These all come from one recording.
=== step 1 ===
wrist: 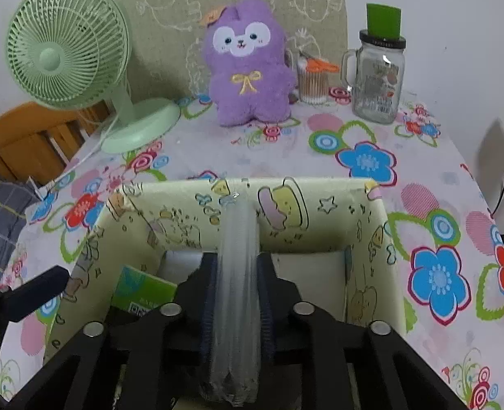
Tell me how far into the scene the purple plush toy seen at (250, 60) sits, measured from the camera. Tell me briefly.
0.33 m or so.
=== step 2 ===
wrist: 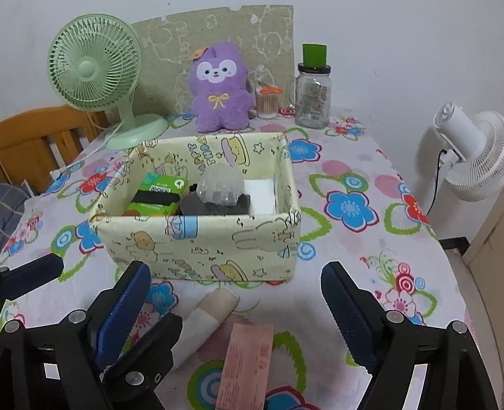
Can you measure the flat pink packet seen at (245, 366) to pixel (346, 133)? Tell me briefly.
That's roughly 0.49 m.
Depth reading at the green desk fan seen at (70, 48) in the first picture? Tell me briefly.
Estimated at 0.21 m.
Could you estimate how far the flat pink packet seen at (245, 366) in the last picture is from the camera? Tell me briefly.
It's roughly 0.19 m from the lens.
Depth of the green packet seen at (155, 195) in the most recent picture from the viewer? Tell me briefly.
About 0.25 m.
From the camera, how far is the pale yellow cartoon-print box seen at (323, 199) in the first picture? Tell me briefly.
It's 0.16 m away.
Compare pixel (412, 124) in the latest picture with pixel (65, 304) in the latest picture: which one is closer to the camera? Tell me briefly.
It looks like pixel (65, 304) in the latest picture is nearer.
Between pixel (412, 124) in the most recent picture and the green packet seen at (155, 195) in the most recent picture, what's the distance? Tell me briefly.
Around 0.77 m.
